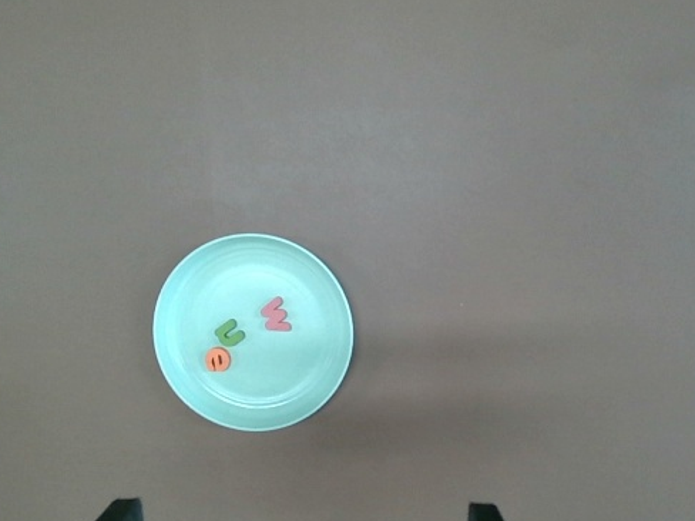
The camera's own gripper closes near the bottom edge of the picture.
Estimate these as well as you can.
If we only count the gripper's forward direction, how far is the blue plate near 252,319 from the fingertips? 403 millimetres.
Looking at the image, how far left or right of the fingertips is the blue plate near 252,319? Left by 81 millimetres.
Measure how far the blue plate near 252,319 sits above or below the gripper's centerline in the wrist view. Up by 8 millimetres.
